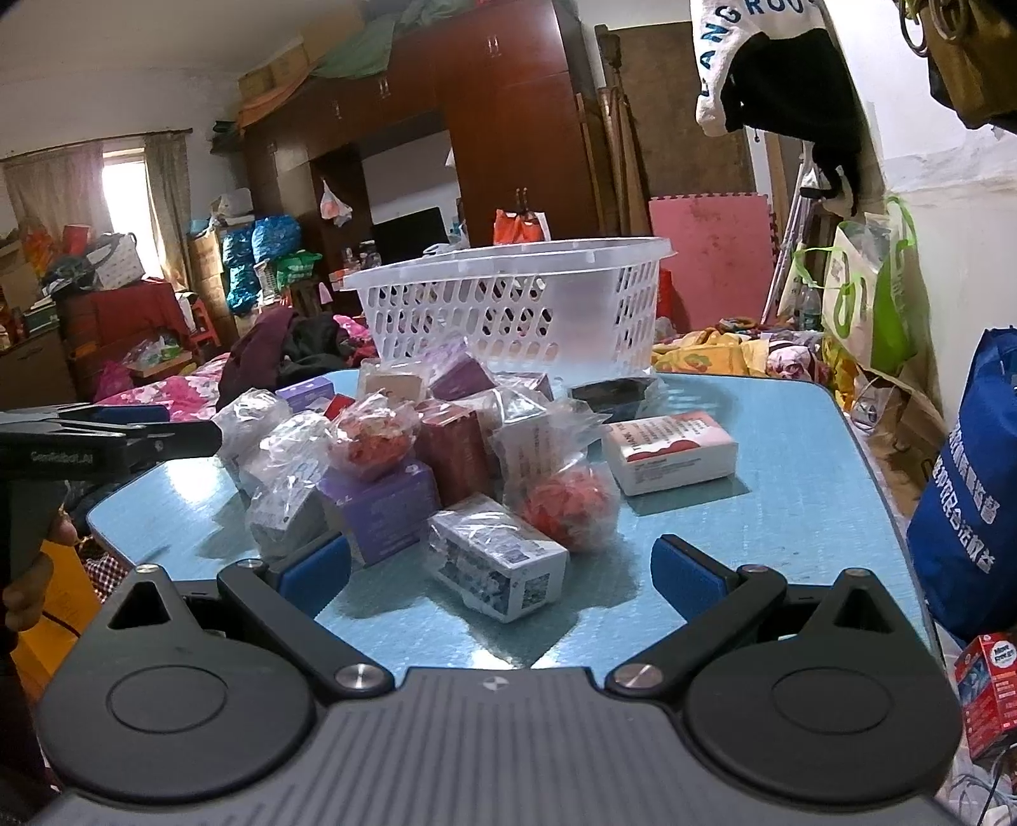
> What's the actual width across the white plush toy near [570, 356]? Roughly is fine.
Not visible.
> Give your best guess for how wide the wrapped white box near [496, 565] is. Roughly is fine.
5 cm.
